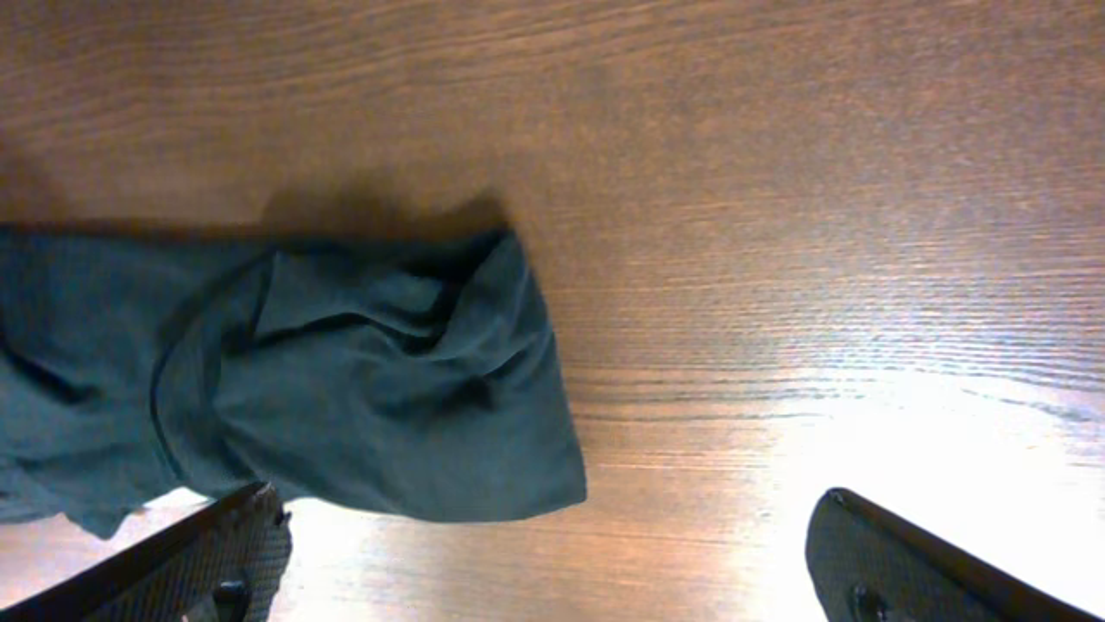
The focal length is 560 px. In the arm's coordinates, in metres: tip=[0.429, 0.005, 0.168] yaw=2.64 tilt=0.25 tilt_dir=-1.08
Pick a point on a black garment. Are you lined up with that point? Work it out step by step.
Black garment: pixel (328, 368)
Going straight down, the gripper lands at: (628, 276)
Offset right in the image ≈ -0.155 m
Offset up in the image ≈ -0.056 m
Image right, in the arm's axes = (cos(yaw), sin(yaw)) = (cos(2.64), sin(2.64)) = (-0.877, 0.481)
Image up, in the arm's axes = (-sin(yaw), cos(yaw)) = (-0.481, -0.877)
Move = offset right * image right + offset up * image up = -0.155 * (-0.877, 0.481) + (-0.056) * (-0.481, -0.877) = (0.163, -0.025) m
Goal = tip + move = (0.429, 0.005) + (0.163, -0.025) = (0.592, -0.020) m
Length of the move = sqrt(0.163^2 + (-0.025)^2) = 0.165 m
Lined up (within 0.02 m)? 0.165 >= 0.02, so no
